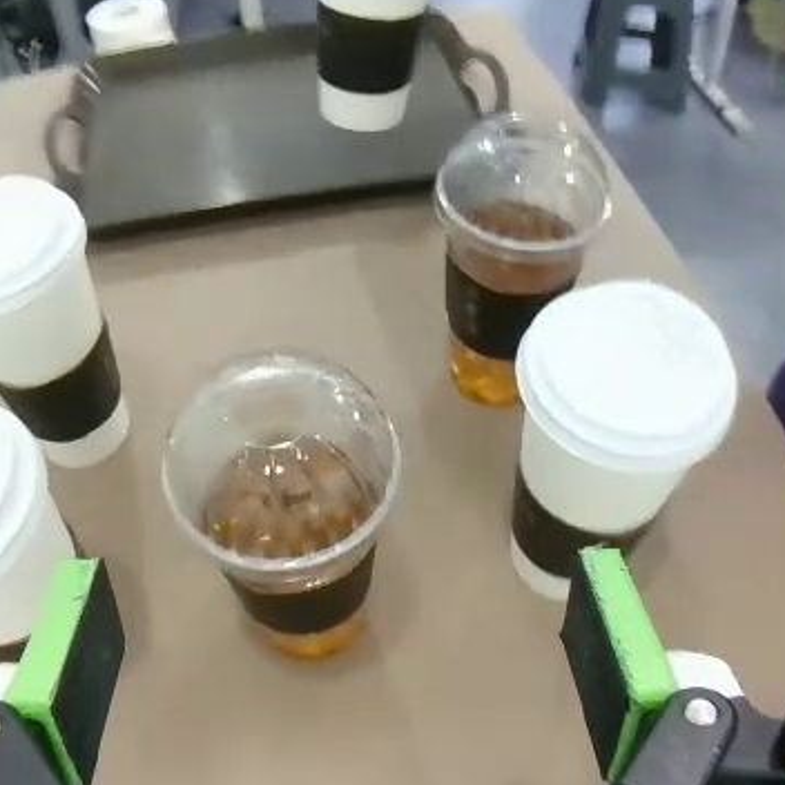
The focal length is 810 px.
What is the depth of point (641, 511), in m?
0.330
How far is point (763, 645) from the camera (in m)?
0.381
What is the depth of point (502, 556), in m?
0.429
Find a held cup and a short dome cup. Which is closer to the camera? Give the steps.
Held cup: at (371, 3), depth ≈ 48.5 cm
Short dome cup: at (286, 500), depth ≈ 28.2 cm
Depths: 28.2 < 48.5
Closer: short dome cup
